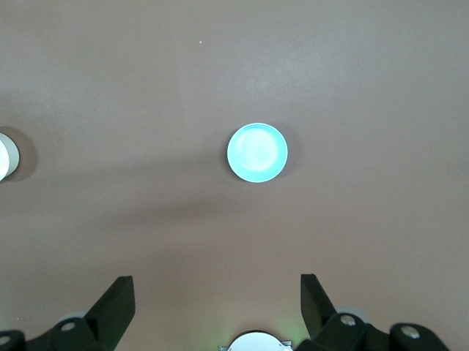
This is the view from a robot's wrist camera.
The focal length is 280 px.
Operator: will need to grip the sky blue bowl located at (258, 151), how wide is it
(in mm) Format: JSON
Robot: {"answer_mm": 123}
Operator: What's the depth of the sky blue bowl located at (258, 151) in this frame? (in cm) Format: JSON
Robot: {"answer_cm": 59.7}
